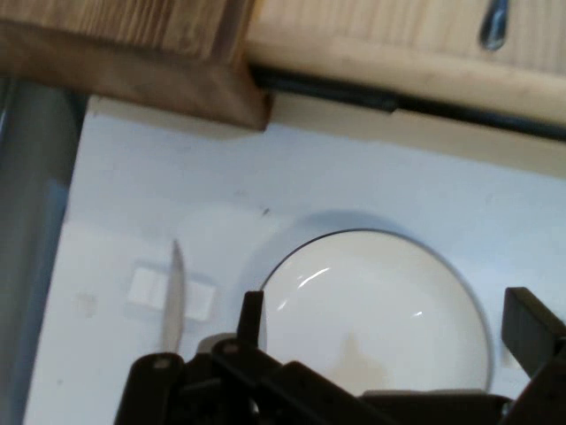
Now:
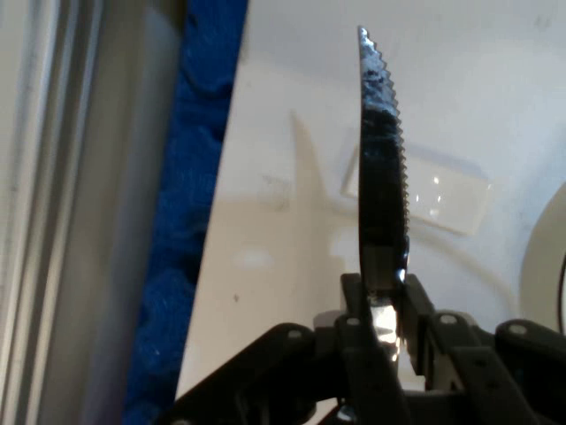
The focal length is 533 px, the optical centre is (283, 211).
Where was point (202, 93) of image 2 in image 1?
hidden
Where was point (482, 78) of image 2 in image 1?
[206, 230]
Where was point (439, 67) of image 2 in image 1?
[181, 225]
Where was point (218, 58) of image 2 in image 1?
hidden
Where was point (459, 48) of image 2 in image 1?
[192, 213]
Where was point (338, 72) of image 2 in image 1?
[121, 230]
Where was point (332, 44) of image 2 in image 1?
[117, 214]
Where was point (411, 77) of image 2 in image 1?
[166, 232]
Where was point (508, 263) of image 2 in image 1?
hidden
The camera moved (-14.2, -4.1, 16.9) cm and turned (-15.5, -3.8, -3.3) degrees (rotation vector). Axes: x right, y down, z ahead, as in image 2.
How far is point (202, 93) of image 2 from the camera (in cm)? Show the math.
In image 1: hidden, so can't triangulate
Estimated depth ~ 55.9 cm
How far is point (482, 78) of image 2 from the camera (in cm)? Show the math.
In image 1: (206, 230)
Lens distortion: small
Without the rotation = (206, 230) rotated by (15.5, 3.8, 3.3) degrees = (244, 80)
Shift in x = 244 - 482 = -238 px
Pixels from centre = 244 - 283 = -39 px
Depth = (focal length * move right - pixels from centre * move ahead) / shift = (533 * (-14.2) - (-39) * 16.9) / (-238) = (-7568.6 - (-659.1)) / (-238) = -6909.5 / (-238) = 29.0 cm
